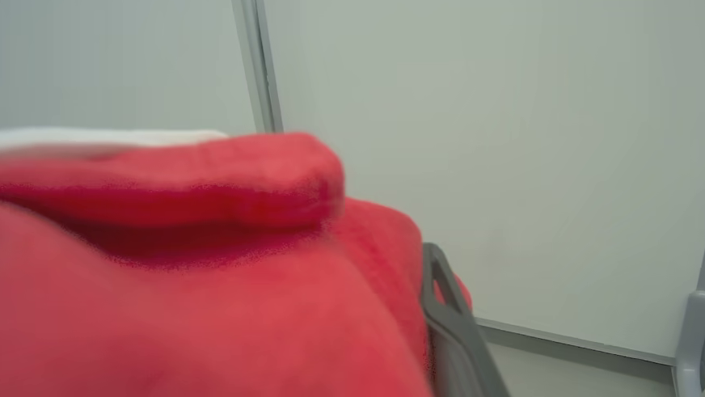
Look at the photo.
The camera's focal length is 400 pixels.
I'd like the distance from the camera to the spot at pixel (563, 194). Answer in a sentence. Along the camera's viewing axis, the spot at pixel (563, 194) is 74.1 centimeters out.
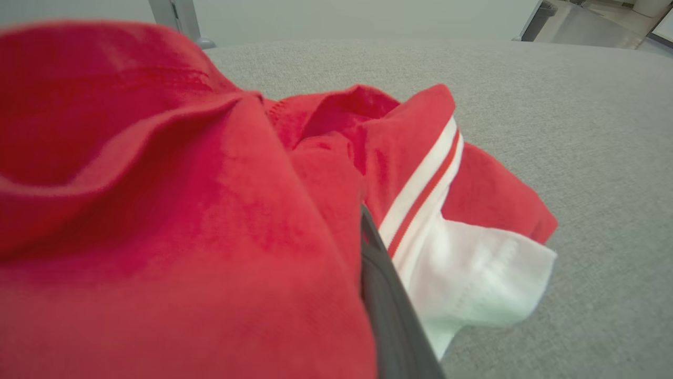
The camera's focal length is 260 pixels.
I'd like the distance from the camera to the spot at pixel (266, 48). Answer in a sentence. Along the camera's viewing axis, the spot at pixel (266, 48) is 27.0 centimeters out.
